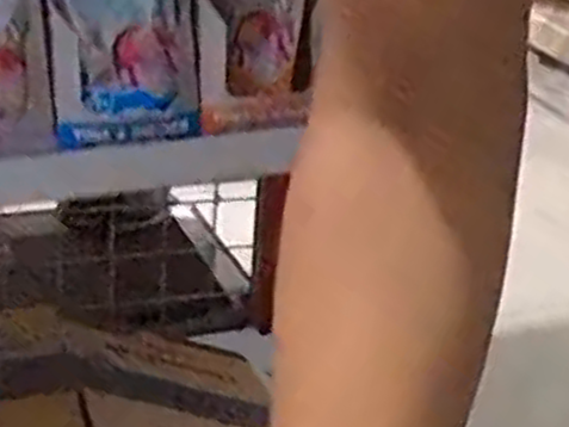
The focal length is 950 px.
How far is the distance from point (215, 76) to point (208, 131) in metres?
0.034

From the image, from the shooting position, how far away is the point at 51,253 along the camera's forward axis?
3.152ft

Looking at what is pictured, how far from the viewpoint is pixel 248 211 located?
1010 millimetres

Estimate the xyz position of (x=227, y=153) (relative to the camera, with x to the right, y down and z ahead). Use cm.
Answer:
(-3.6, -3.8, 59.9)

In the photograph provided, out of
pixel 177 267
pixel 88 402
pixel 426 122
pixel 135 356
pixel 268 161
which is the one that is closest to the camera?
pixel 426 122

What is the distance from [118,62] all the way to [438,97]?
0.311m

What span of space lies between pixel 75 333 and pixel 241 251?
0.818 feet

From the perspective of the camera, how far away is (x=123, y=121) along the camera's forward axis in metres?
0.561

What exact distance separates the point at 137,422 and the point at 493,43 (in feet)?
1.601

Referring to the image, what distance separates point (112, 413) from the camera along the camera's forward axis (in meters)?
0.713

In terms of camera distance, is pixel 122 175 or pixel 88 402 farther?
pixel 88 402

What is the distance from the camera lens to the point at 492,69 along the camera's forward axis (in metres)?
0.311

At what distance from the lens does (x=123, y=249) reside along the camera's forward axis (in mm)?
985

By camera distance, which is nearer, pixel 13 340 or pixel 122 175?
pixel 122 175

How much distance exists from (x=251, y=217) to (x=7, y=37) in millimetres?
513

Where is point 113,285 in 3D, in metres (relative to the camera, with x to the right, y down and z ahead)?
(-0.169, 0.072, 0.933)

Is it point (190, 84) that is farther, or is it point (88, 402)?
point (88, 402)

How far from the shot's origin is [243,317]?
3.215 feet

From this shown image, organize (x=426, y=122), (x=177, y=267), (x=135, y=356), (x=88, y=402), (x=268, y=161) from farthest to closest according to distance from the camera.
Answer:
(x=177, y=267)
(x=135, y=356)
(x=88, y=402)
(x=268, y=161)
(x=426, y=122)

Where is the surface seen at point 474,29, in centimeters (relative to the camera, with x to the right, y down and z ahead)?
(5.9, -5.8, 30.2)

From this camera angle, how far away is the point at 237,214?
1.002m

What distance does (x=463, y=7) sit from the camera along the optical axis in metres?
0.297

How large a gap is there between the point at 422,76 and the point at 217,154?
0.308m
